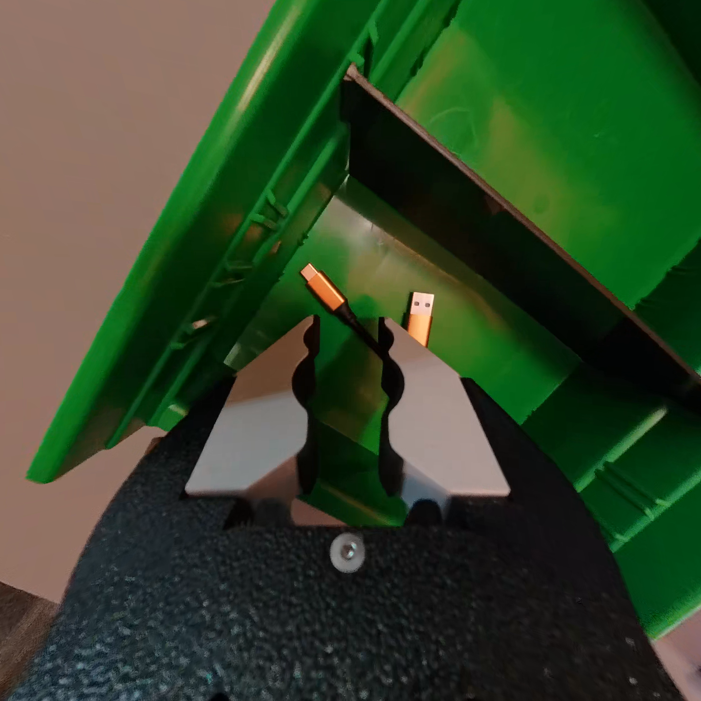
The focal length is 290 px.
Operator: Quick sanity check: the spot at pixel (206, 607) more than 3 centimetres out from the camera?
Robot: Yes
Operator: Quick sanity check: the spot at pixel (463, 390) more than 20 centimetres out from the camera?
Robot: No
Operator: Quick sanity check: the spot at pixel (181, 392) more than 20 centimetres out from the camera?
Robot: No
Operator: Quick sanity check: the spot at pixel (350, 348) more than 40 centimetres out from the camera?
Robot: No
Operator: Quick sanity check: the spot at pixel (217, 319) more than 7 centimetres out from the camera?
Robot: Yes
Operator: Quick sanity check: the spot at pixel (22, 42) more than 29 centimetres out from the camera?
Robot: No
